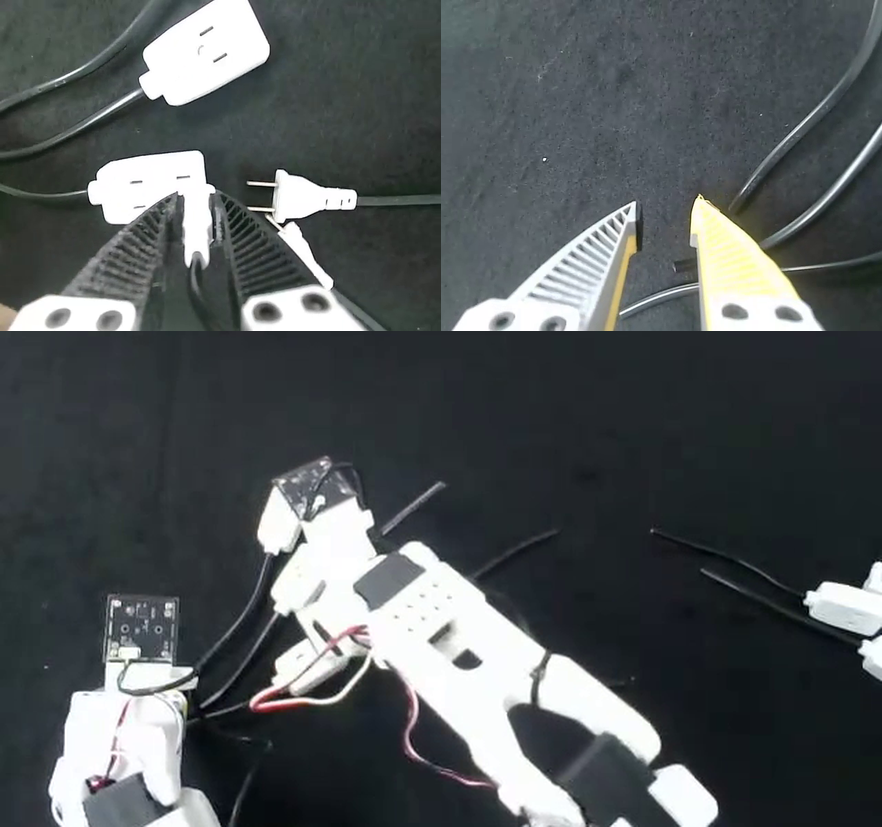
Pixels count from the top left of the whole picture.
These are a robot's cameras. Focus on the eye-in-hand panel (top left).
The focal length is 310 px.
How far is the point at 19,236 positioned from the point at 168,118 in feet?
0.361

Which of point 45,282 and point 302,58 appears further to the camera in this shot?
point 45,282

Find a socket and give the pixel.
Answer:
(145, 183)

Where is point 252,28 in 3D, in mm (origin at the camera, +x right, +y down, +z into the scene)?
(14, -53, 125)

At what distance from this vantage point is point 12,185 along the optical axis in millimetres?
172

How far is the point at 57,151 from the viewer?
0.165 metres

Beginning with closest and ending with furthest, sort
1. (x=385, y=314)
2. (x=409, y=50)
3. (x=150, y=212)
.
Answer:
(x=150, y=212), (x=409, y=50), (x=385, y=314)

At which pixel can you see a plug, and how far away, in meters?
(197, 232), 0.119 meters

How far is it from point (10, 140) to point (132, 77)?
76 mm

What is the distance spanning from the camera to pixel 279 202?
0.147 m

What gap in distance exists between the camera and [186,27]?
0.418ft

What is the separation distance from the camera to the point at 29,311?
0.240 feet

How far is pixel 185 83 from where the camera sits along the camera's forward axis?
13.3 centimetres

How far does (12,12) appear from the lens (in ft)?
0.506

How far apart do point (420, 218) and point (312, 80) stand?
0.280 feet

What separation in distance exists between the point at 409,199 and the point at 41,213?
0.190 metres

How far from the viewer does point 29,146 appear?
0.548ft

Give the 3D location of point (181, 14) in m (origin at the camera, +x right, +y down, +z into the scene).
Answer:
(-0.016, -0.068, 0.146)

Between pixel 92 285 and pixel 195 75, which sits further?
pixel 195 75
